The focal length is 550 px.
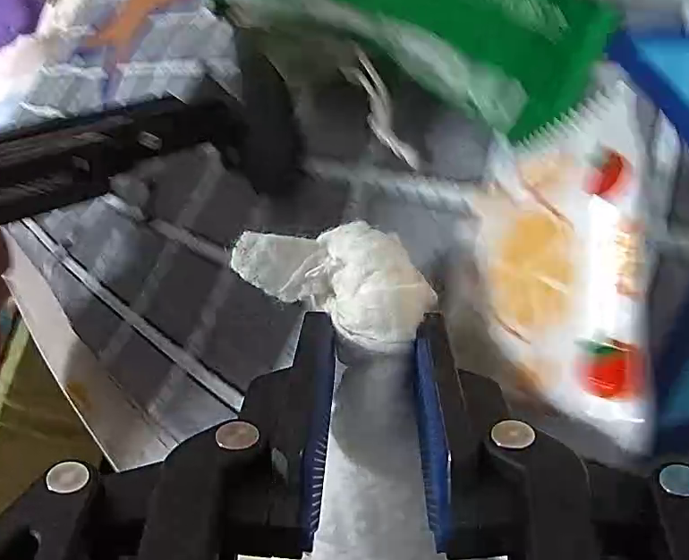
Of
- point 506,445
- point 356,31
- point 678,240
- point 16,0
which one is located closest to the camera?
point 506,445

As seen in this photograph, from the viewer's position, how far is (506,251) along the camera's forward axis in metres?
0.125

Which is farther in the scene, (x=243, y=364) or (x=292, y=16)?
(x=243, y=364)

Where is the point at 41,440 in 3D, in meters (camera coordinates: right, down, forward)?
(-0.637, 0.363, 1.013)

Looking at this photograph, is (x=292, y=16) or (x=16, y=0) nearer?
(x=292, y=16)

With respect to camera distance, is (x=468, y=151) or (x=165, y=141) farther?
(x=165, y=141)

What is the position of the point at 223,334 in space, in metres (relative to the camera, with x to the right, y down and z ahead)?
(-0.040, 0.019, 0.181)

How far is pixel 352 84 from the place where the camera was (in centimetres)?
17.9

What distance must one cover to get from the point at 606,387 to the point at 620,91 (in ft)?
0.234

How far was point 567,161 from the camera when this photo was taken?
4.69 inches

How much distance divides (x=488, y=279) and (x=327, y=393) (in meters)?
0.052

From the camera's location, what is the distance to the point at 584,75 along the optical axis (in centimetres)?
12.4

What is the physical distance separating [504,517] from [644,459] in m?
0.043

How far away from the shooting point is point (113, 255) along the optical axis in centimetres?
24.1

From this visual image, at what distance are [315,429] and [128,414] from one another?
0.141m

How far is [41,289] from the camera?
0.948ft

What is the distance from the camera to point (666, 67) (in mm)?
112

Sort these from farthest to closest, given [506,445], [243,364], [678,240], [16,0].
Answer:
1. [16,0]
2. [243,364]
3. [678,240]
4. [506,445]

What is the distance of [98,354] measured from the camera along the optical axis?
21.9 centimetres

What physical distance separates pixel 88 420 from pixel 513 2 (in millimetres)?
229

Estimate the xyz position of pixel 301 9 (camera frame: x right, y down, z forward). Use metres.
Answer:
(-0.013, -0.078, 0.147)

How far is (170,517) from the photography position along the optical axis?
0.064 meters

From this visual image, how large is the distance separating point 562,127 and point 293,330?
0.094 meters
